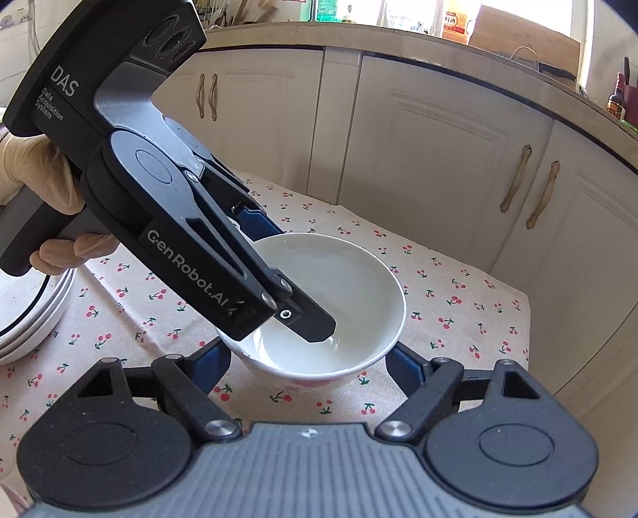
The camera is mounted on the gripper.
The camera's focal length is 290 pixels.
Input: How far into the scene is the point at 458,103, counting from the camera? A rough figure will do. Answer in a sentence.
Output: Measured from the camera, the point at 458,103 is 42 cm away.
Input: Range to the point at 340,81? A rough figure will do. Answer in a sentence.
Output: The point at 340,81 is at a depth of 52 cm.
Input: the point at 349,358 further than 30 cm from cam
Answer yes or no.
Output: No.
Input: I want the one farther from the camera, the point at 251,78 or the point at 276,361. Answer in a sentence.
Output: As for the point at 251,78 and the point at 276,361, the farther away is the point at 251,78.
Input: whats closer to the camera the point at 282,127 or the point at 544,141
Answer in a sentence.
Output: The point at 282,127 and the point at 544,141 differ in depth, and the closer of them is the point at 544,141.
